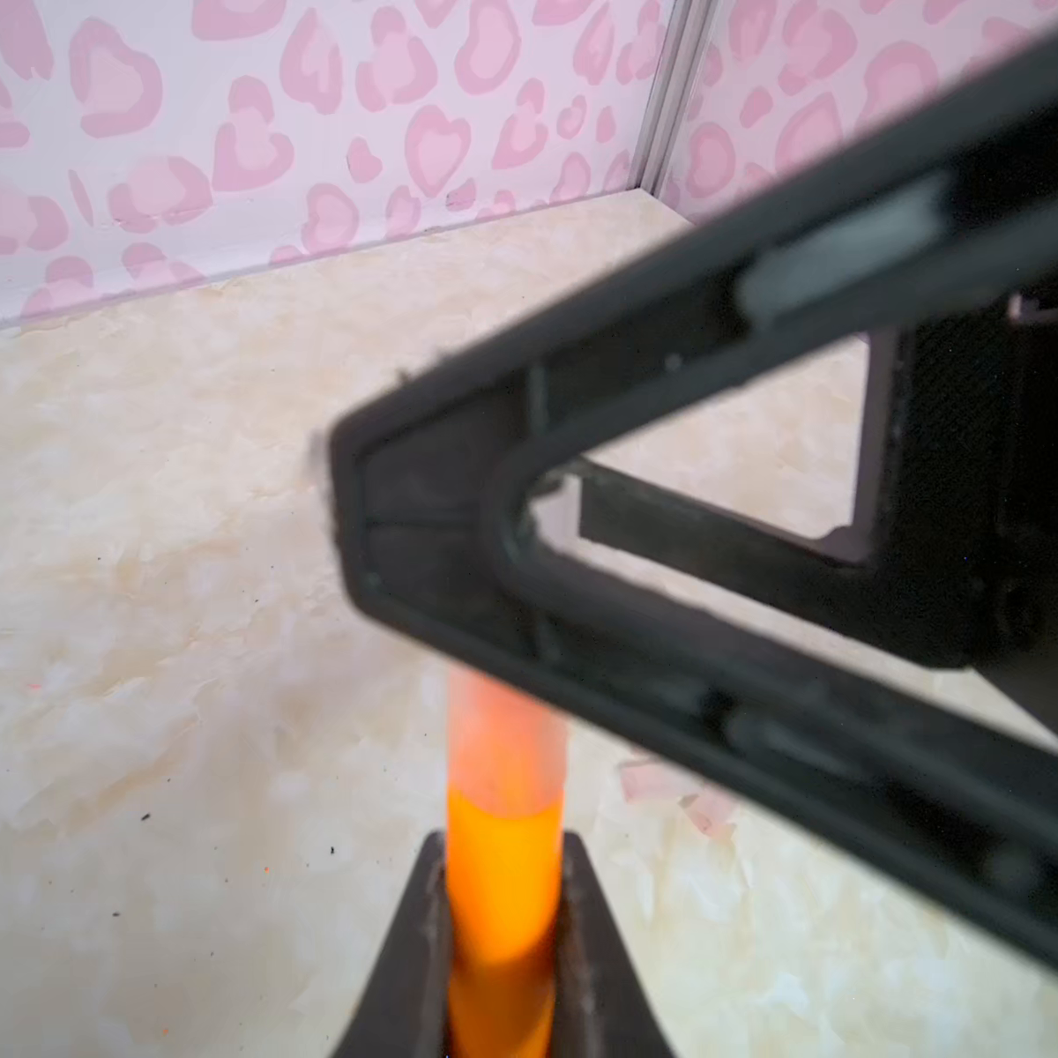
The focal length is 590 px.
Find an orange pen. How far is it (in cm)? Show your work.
Location: (495, 927)
Endpoints: (446, 863), (560, 865)
Size in the image = sqrt((560 - 446)^2 + (865 - 863)^2) = 114 px
Actual size: about 1.4 cm
Depth = focal length * actual size / size in the image = 590 * 1.4 / 114 = 7.2 cm
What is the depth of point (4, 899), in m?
0.233
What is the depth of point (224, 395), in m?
0.415
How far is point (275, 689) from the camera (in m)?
0.297
